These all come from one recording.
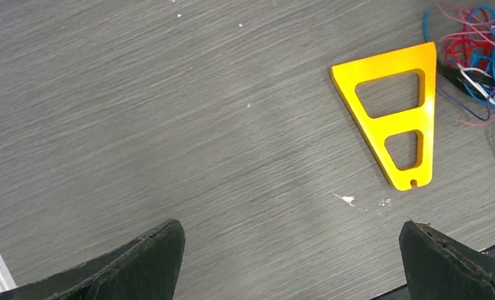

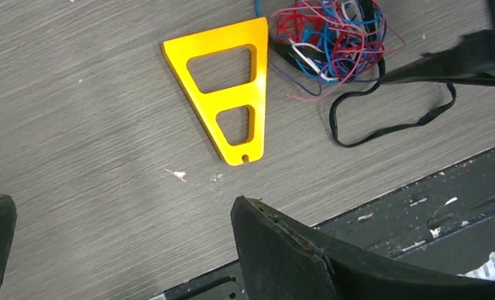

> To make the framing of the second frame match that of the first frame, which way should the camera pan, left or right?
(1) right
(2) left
(2)
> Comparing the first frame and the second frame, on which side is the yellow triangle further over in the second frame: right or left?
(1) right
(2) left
(2)
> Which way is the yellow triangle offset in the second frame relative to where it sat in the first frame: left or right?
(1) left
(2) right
(1)
